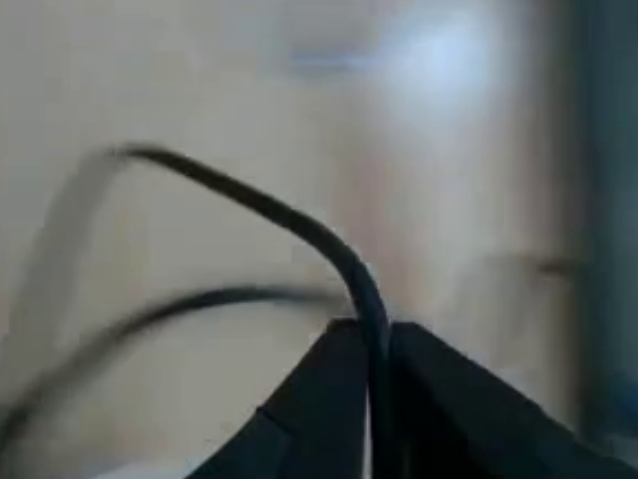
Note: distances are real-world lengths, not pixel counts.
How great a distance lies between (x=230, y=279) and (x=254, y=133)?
5.6 cm

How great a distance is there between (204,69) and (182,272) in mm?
74

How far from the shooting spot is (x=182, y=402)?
26.1cm

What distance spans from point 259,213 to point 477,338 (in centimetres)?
13.3

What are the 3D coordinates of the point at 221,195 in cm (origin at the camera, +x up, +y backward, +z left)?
(1.6, -26.6, 3.6)

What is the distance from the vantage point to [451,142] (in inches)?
12.88

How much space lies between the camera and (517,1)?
346mm

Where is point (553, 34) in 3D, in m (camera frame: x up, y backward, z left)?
(0.104, -0.361, -0.119)

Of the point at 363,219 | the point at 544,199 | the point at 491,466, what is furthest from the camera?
the point at 544,199

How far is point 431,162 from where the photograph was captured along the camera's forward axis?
321 millimetres

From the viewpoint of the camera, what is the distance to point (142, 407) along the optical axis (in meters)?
0.252

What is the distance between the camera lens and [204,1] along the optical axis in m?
0.259

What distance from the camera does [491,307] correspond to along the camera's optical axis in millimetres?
347

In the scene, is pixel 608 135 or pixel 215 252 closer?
pixel 215 252

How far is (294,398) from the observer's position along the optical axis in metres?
0.078

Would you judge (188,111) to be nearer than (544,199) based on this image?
Yes

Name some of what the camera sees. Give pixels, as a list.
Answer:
- black cable (371, 330)

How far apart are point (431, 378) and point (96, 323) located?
0.596 ft
